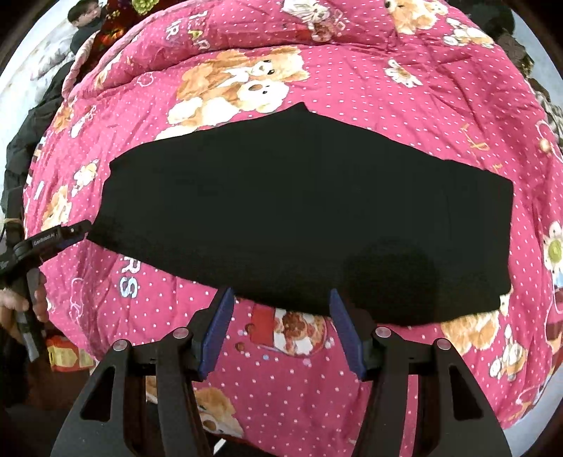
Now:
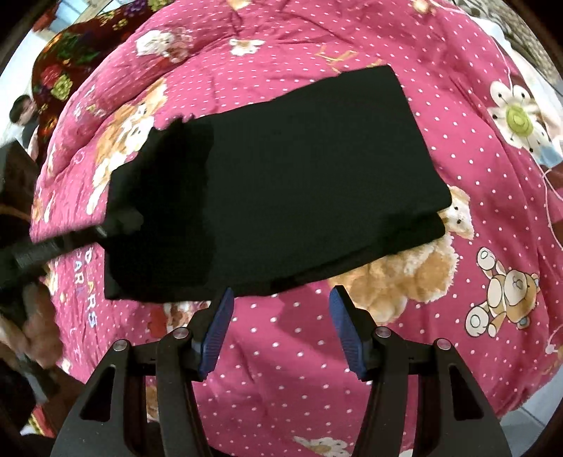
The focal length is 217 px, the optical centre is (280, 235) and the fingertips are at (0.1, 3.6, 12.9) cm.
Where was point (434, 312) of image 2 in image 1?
[482, 356]
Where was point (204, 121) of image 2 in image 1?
[364, 133]
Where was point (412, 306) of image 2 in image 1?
[472, 350]
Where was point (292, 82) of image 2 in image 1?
[444, 146]
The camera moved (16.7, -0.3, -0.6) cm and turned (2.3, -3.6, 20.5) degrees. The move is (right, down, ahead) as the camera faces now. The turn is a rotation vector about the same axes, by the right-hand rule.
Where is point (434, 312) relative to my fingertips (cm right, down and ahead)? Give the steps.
Match in image 1: (482, 356)
Lens distortion: too large to triangulate
Depth: about 12.3 cm
Right of the camera: about 11.4 cm
Down from the camera: about 5.7 cm
Offset = (right, down, depth) - fingertips = (11.4, 5.7, 12.3) - (0.1, 3.6, 12.9) = (11.3, 2.1, -0.6) cm
If I closed now, would that point be between the fingertips? no
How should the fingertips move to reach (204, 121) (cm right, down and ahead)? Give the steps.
Match in image 1: (364, 133)
Lens distortion: too large to triangulate
Depth: about 21.8 cm
Right of the camera: about -8.9 cm
Down from the camera: about -13.4 cm
Offset = (right, down, depth) - fingertips = (-8.9, -13.4, 21.8) - (0.1, 3.6, 12.9) = (-9.0, -17.0, 8.9) cm
If I closed now, would that point be between the fingertips? no
